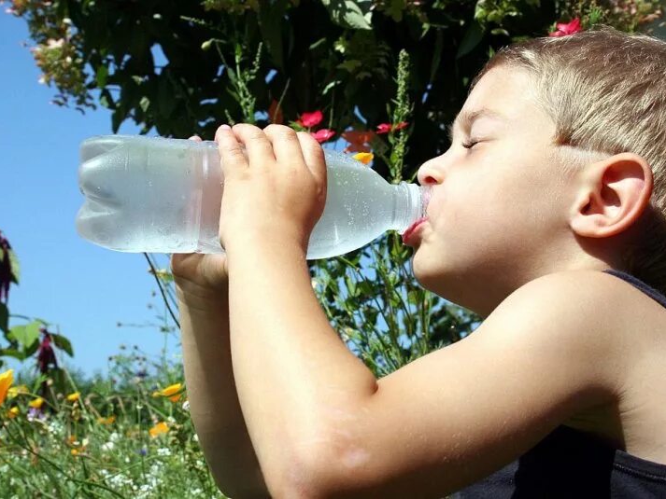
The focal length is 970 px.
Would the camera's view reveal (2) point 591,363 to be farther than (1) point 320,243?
No

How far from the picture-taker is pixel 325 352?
1097mm

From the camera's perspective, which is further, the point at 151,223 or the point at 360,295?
the point at 360,295

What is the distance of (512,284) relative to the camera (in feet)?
4.69

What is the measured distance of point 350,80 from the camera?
12.5ft

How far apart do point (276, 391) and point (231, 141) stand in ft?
1.32

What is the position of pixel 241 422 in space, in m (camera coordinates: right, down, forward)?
(-0.17, 0.31, 1.76)

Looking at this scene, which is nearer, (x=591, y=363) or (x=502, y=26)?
(x=591, y=363)

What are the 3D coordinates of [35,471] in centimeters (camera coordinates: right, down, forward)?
(-74, 55, 242)

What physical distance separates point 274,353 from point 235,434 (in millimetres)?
709

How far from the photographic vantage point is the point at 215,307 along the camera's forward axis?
5.41ft

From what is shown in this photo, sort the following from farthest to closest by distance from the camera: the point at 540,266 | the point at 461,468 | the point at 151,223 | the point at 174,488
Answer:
the point at 174,488 → the point at 151,223 → the point at 540,266 → the point at 461,468

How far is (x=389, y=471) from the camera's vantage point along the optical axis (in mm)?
1058

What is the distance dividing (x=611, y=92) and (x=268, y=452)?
0.79 meters

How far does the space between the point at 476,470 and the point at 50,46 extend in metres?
4.20

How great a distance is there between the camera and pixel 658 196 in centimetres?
147

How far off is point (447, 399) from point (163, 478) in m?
1.68

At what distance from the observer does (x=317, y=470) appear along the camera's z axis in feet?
3.41

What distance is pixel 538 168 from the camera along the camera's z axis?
4.66 ft

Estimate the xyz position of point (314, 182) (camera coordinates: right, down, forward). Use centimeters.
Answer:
(-2, -9, 128)

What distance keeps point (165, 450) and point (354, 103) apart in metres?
1.69

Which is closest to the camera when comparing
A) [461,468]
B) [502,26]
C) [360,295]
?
[461,468]

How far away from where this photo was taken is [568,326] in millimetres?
1163
